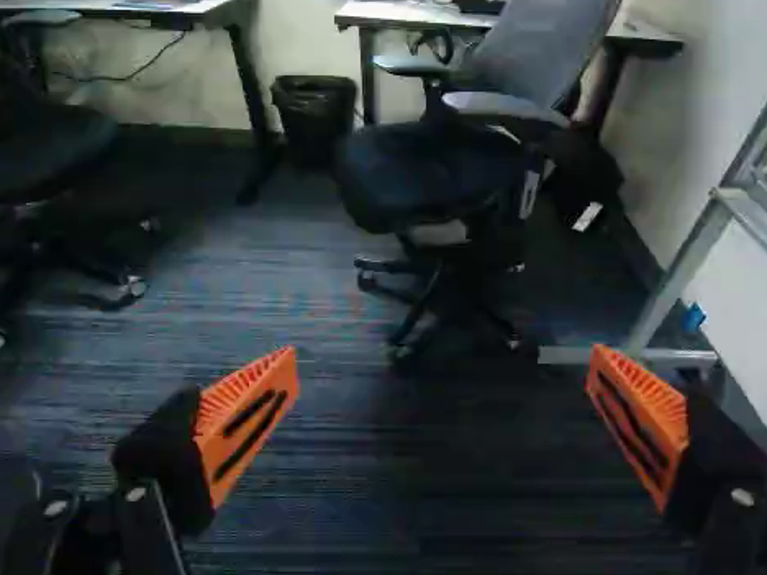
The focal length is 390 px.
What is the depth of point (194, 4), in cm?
134.0
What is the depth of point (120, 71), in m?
1.903
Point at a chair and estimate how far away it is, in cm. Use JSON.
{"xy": [444, 171], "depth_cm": 99.1}
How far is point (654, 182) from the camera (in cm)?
154.6
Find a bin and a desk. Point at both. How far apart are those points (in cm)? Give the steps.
Bin: at (317, 105), depth ≈ 179.6 cm
Desk: at (372, 13), depth ≈ 136.4 cm
Offset across the image ≈ 35.3 cm
Depth offset = 179.6 - 136.4 = 43.2 cm
Straight-line distance = sqrt(offset across the image^2 + depth offset^2) = sqrt(35.3^2 + 43.2^2) = 55.8 cm
